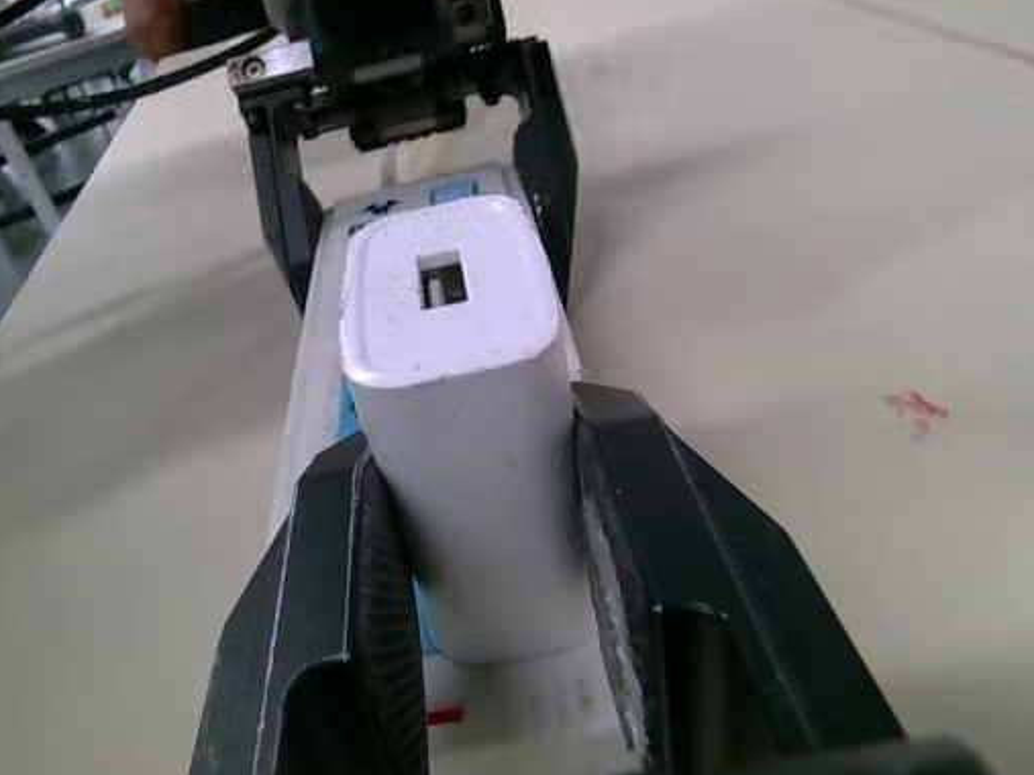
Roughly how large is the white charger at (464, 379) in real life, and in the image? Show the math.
Real size ≈ 5.7 cm
Edge pixels: (416, 210), (543, 653)
Size in the image = √((543 - 416)² + (653 - 210)²) = 461 px
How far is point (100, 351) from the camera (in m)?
0.269
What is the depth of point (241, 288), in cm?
28.2
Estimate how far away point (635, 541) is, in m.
0.066
